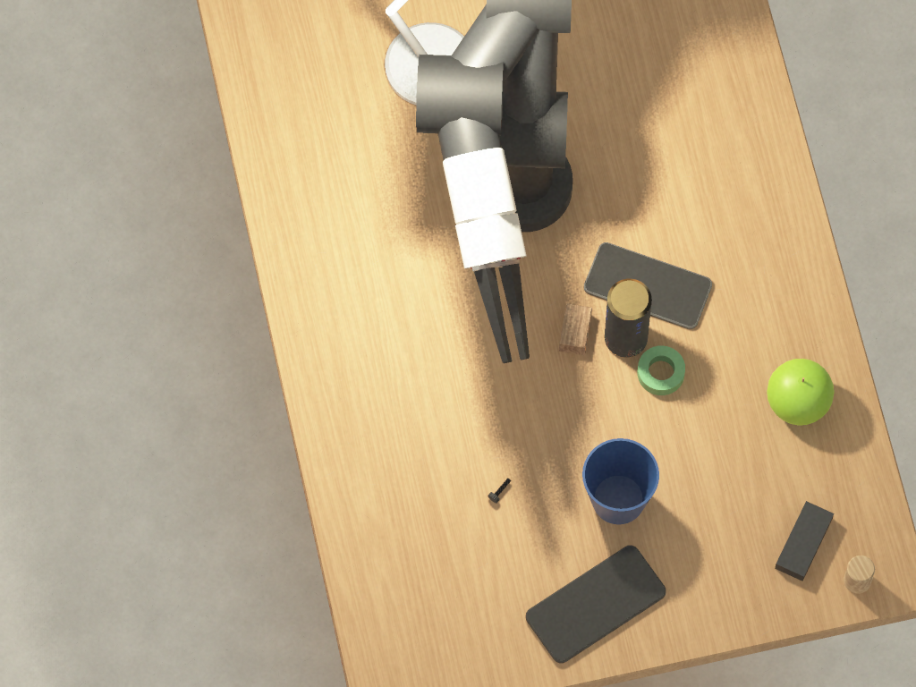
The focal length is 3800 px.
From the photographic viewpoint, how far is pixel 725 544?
14.896 feet

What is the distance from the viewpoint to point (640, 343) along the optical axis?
180.76 inches

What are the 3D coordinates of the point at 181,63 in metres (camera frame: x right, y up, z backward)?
(-0.424, 0.428, -5.817)

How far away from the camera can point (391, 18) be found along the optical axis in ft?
14.869

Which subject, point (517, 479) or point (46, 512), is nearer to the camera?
point (517, 479)

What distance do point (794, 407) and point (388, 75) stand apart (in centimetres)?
67.3

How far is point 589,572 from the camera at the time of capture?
177.98 inches

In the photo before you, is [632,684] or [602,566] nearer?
[602,566]

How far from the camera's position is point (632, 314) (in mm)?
4503

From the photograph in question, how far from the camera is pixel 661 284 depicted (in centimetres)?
465.2

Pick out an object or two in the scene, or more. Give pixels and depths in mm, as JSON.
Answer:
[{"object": "block", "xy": [575, 329], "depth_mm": 4611}]

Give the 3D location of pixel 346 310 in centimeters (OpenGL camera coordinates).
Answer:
(-13.6, 4.0, -465.1)

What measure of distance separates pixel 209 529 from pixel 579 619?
3.827 ft

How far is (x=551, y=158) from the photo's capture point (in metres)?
4.510

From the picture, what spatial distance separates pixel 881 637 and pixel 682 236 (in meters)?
1.029

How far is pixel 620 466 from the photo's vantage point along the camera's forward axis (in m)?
4.547

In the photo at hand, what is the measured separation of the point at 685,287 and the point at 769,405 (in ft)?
0.593
